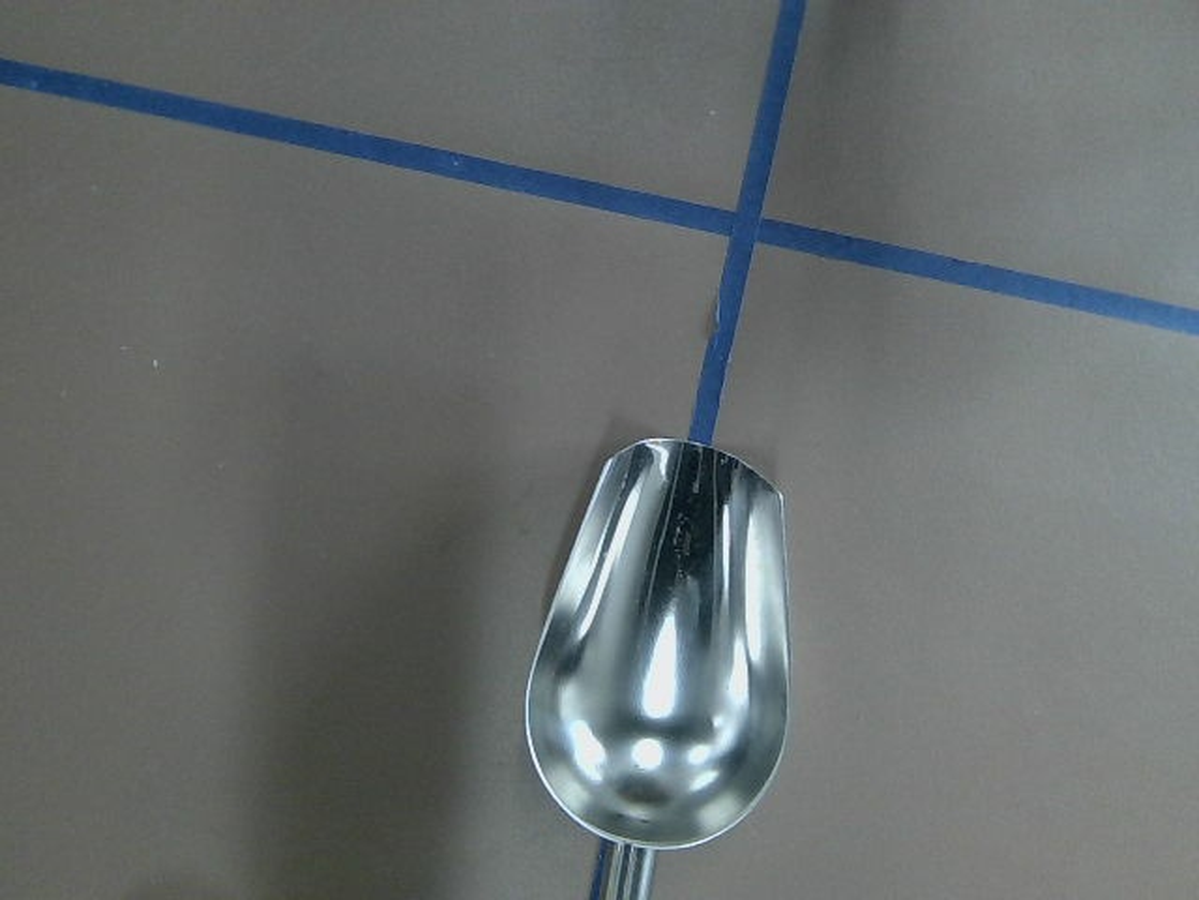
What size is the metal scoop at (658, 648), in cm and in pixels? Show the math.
Actual size ≈ 15.1 cm
Edge pixels: (652, 848), (666, 441)
Apparent size = √((666 - 652)² + (848 - 441)²) = 407 px
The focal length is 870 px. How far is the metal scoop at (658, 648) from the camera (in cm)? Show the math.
Depth = focal length × actual size / apparent size = 870 × 15.1 / 407 = 32.3 cm
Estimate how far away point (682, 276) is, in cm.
34.9
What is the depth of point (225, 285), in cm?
34.5
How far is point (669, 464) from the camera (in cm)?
34.1
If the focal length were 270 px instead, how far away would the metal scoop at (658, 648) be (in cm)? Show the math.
Depth = focal length × actual size / apparent size = 270 × 15.1 / 407 = 10.0 cm
